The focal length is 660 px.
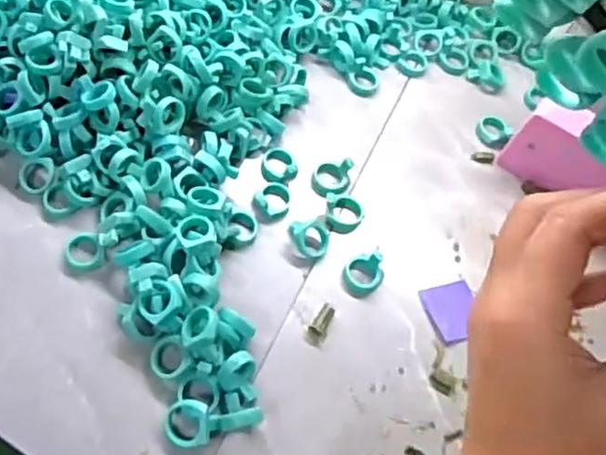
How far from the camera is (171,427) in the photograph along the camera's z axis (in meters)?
0.426

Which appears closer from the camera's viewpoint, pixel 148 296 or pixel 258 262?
pixel 148 296

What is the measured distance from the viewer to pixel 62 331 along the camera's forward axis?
43.2 centimetres

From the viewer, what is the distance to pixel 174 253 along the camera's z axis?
17.97 inches

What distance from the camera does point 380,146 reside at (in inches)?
22.19

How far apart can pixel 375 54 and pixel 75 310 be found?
1.113ft

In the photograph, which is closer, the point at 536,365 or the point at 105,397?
the point at 536,365

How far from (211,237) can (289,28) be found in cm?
22.3

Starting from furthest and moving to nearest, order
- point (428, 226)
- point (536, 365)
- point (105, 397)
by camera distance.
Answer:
point (428, 226) > point (105, 397) > point (536, 365)

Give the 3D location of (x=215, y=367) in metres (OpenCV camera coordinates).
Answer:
(-0.057, 0.087, 0.433)

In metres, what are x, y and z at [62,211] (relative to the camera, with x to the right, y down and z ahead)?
(-0.177, -0.010, 0.469)

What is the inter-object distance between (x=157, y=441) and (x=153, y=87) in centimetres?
24.8

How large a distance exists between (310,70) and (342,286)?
0.668 feet

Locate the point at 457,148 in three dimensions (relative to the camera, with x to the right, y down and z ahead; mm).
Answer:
(124, -67, 576)

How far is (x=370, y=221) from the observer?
20.76 inches

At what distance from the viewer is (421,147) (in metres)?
0.573

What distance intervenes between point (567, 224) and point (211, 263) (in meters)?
0.243

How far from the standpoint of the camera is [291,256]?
19.72 inches

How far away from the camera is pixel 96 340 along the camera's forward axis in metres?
0.436

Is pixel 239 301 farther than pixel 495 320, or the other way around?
pixel 239 301

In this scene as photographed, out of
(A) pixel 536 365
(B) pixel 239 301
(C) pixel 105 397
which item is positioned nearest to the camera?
(A) pixel 536 365

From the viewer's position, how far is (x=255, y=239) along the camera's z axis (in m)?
0.500

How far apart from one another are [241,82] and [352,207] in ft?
0.426
